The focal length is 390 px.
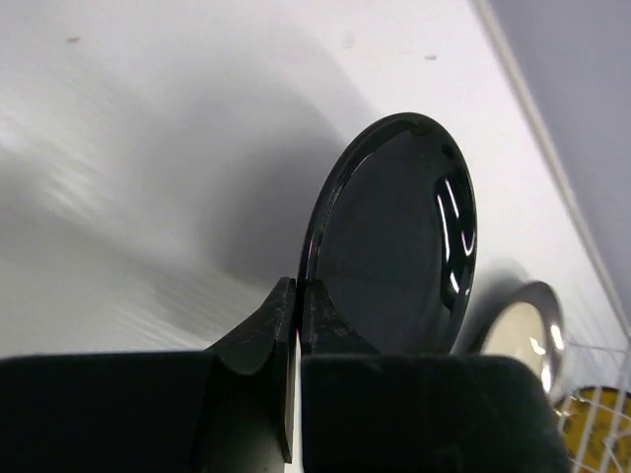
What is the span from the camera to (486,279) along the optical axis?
405 millimetres

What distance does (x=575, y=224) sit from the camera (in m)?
0.570

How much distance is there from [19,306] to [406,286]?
0.583 feet

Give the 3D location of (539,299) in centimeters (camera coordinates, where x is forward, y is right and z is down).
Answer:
(44.4, 25.7, 6.6)

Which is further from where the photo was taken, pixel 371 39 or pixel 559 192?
pixel 559 192

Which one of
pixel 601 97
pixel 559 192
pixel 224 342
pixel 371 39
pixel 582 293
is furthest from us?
pixel 582 293

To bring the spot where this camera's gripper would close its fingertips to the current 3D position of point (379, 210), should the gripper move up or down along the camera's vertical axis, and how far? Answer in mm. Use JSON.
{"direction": "up", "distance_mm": 31}

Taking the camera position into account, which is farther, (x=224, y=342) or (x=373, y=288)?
(x=373, y=288)

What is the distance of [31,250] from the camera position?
15.8 cm

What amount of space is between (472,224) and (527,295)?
24.9cm

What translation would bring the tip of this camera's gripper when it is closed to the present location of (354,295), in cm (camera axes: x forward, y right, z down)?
(2.8, 2.2, 0.8)

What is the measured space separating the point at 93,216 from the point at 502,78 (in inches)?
15.43

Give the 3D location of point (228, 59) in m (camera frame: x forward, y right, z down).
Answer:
(0.204, -0.048, -0.097)

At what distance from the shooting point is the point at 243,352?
3.08 inches

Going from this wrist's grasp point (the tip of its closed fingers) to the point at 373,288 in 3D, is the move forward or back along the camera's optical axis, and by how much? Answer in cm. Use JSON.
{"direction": "forward", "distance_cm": 3.8}

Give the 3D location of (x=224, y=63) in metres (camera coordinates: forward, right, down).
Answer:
(0.203, -0.050, -0.095)

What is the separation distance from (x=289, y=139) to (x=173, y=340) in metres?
0.132

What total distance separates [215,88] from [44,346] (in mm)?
146

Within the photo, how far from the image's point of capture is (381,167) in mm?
179

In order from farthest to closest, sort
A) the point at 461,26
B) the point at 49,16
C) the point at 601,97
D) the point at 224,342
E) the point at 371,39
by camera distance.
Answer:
the point at 601,97, the point at 461,26, the point at 371,39, the point at 49,16, the point at 224,342

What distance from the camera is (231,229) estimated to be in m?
0.215

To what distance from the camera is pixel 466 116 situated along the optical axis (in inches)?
13.90

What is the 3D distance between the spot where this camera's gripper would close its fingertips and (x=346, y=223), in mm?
35

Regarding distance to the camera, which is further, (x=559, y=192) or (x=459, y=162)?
(x=559, y=192)

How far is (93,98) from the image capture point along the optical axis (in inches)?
6.57

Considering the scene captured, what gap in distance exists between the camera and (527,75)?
1.358ft

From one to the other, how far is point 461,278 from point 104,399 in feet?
0.750
